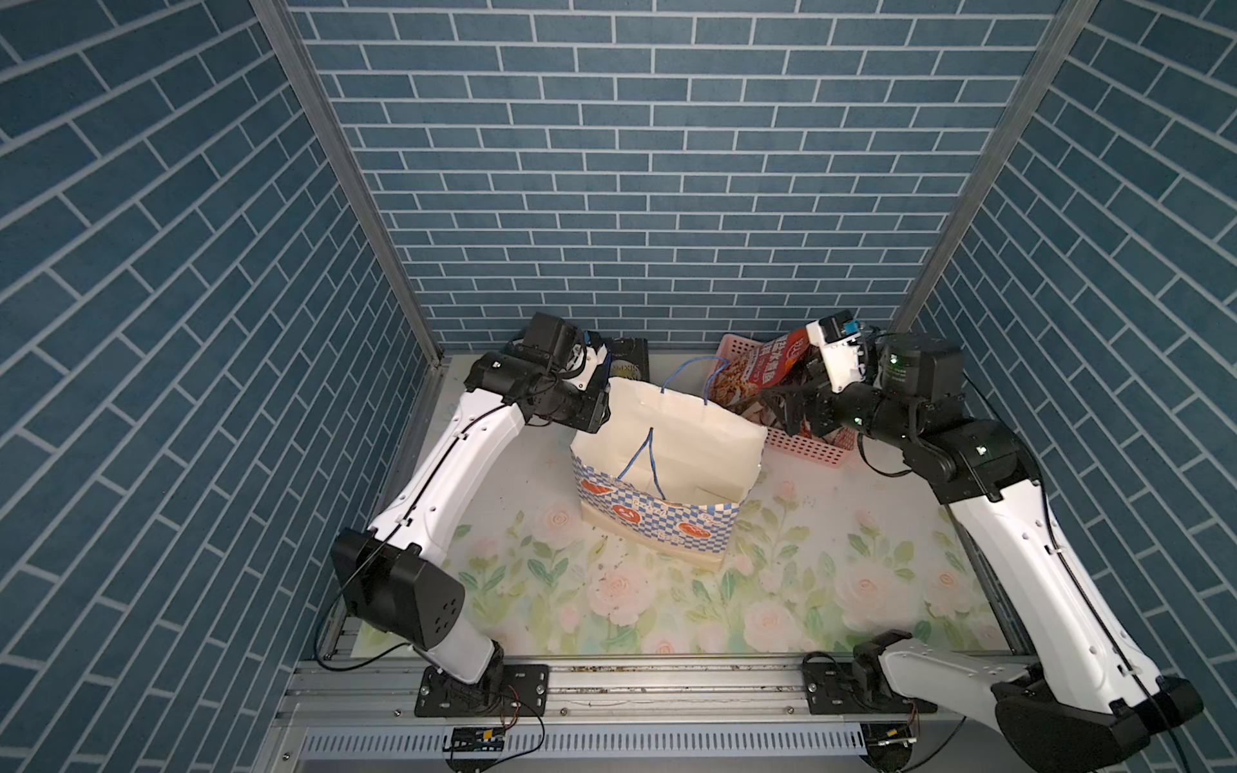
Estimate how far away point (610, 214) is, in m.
0.979
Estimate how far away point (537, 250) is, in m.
1.044
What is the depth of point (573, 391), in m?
0.680
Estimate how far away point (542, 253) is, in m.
1.052
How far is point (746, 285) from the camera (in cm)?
112.2
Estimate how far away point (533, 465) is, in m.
1.021
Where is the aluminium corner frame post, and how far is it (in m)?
(363, 189), 0.920 m
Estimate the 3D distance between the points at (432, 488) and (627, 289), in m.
0.769
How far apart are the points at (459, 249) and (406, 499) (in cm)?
74.8
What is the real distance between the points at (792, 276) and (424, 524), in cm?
94.5
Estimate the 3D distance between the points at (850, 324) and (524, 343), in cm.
39.3
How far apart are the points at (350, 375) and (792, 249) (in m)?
0.950
